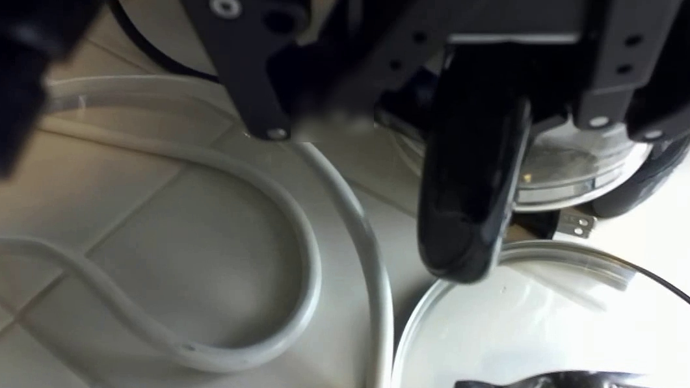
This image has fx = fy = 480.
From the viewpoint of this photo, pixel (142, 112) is 0.392 m away.
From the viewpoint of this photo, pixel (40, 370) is 0.279 m away.
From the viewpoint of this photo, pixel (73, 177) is 0.357 m away.
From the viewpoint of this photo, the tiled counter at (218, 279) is 0.312 m away.
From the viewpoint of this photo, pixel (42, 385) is 0.275 m away.
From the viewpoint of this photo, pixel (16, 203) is 0.342 m away.
